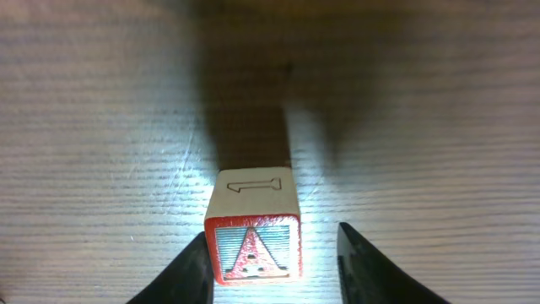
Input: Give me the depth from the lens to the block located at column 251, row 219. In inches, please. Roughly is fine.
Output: Close to 3 inches.
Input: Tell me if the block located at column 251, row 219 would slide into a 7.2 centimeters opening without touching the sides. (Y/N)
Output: Y
